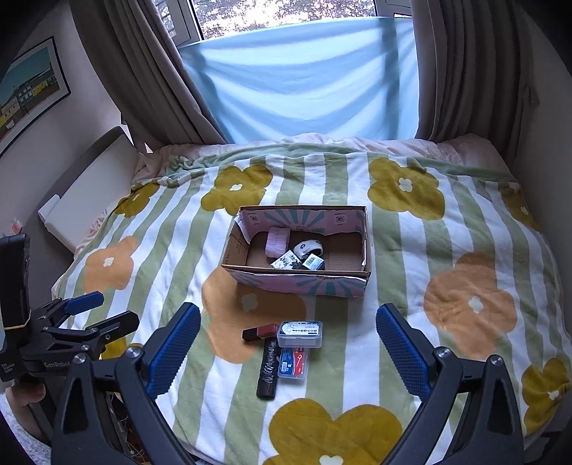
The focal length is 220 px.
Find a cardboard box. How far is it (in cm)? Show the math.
Pixel: (342, 230)
Endpoints: (295, 293), (296, 205)
Apparent size = √((296 - 295)² + (293 - 205)²) = 88 px
Physical size ≈ 20.6 cm
Distance from the camera = focal length · physical size / apparent size = 220 · 20.6 / 88 = 51.5 cm
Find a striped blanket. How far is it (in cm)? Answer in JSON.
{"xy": [461, 255], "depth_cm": 42.1}
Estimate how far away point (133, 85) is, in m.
0.69
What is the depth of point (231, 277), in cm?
55.9
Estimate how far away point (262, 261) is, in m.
0.57
